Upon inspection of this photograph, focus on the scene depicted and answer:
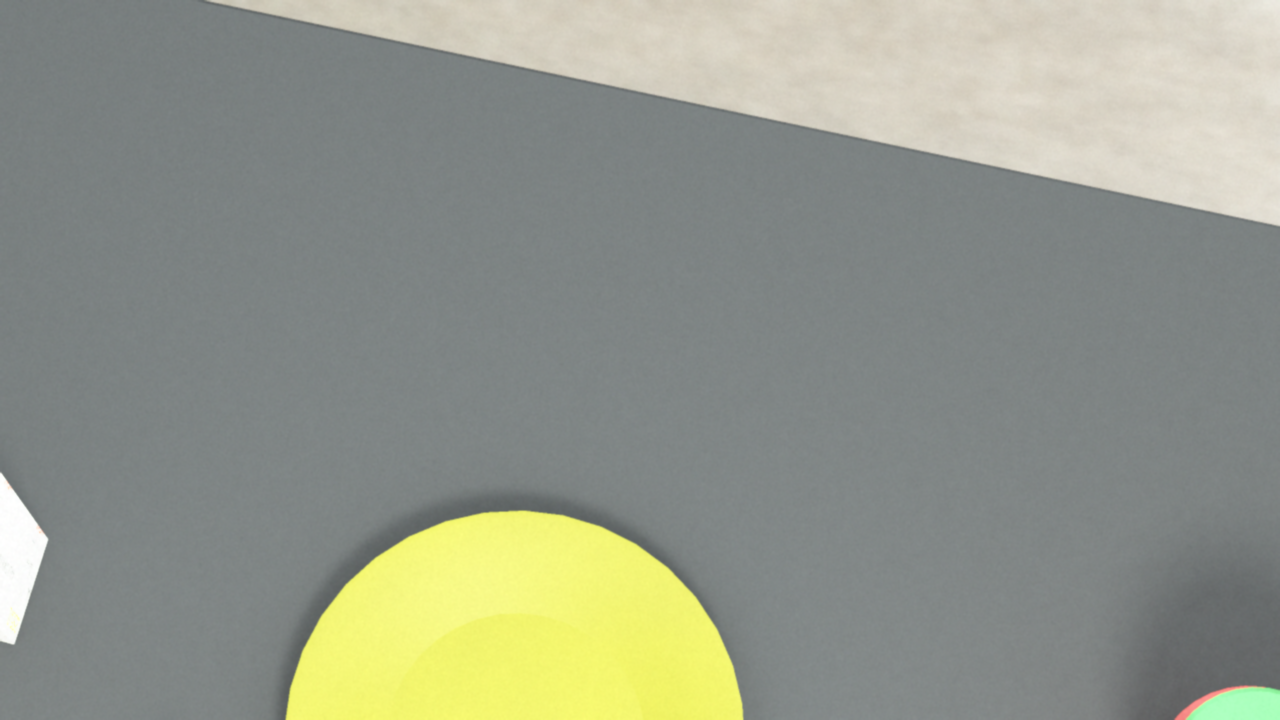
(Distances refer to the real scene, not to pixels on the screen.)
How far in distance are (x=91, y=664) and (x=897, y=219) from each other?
16.44 inches

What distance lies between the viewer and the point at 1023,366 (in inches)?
70.44

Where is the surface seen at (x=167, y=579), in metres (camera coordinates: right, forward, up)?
(-0.212, 1.763, -0.098)

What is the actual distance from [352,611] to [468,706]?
0.218ft

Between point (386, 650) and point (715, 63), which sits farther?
point (715, 63)

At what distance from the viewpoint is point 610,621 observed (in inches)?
68.96

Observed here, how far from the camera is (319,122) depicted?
1.815 m

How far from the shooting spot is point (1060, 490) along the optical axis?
5.825ft

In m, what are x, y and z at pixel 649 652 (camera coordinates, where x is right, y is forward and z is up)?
(0.004, 1.747, -0.130)

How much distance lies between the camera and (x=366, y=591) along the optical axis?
1.744 meters

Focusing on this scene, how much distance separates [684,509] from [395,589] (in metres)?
0.136

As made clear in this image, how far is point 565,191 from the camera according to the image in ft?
5.931

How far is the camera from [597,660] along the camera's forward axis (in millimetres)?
1751

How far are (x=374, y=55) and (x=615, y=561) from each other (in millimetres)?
267

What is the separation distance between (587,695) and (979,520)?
194 millimetres

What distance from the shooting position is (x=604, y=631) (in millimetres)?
1752

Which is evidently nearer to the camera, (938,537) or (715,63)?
(938,537)

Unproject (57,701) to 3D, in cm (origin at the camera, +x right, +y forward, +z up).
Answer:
(-25.9, 174.9, -15.2)

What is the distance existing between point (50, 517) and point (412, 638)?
17.3cm

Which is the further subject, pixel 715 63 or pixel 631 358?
pixel 715 63

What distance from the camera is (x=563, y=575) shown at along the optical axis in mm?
1753
